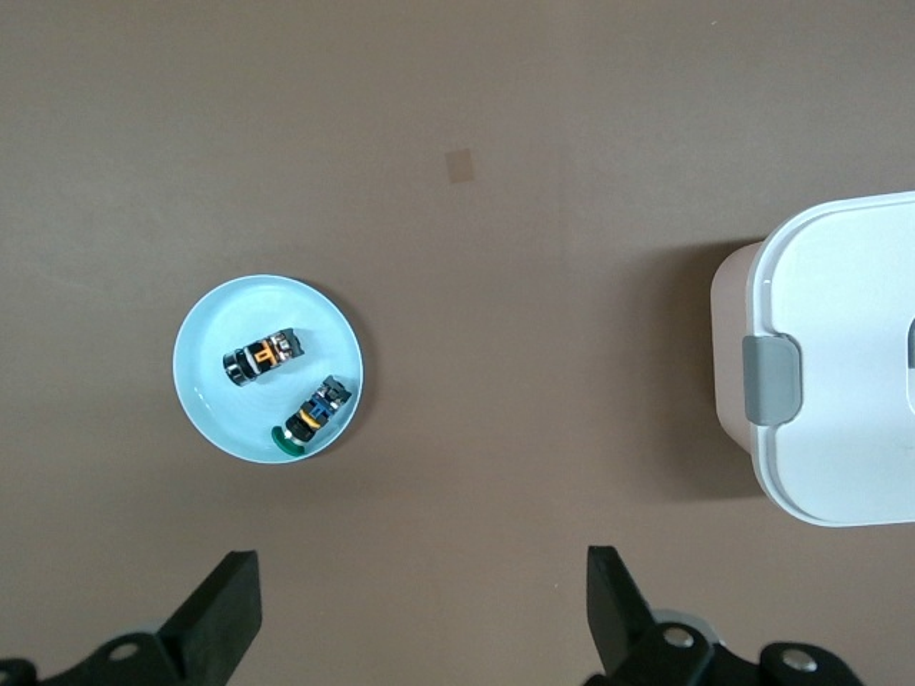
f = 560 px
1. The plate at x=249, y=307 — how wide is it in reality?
The true width of the plate at x=249, y=307 is 18.5 cm.
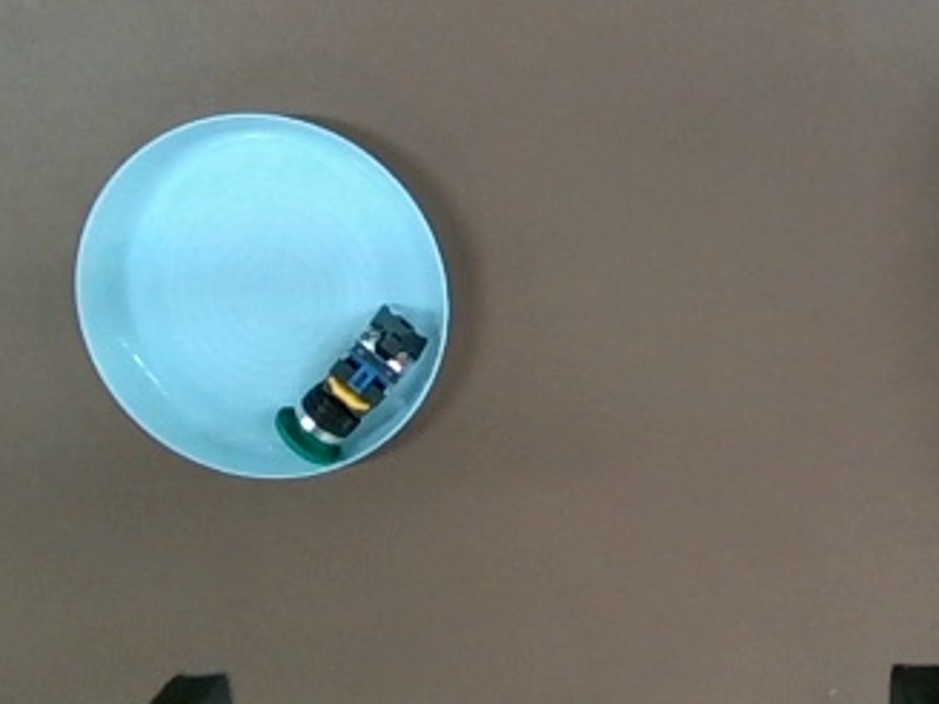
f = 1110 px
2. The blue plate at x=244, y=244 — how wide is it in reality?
The true width of the blue plate at x=244, y=244 is 18.5 cm.
